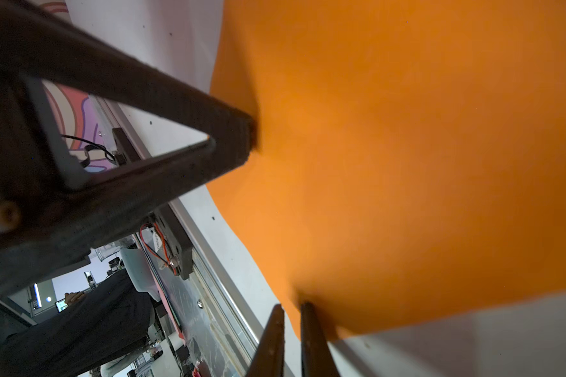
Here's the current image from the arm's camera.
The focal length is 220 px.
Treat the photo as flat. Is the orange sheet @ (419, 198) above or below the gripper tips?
above
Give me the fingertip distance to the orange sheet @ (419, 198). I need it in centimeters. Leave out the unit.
7.3
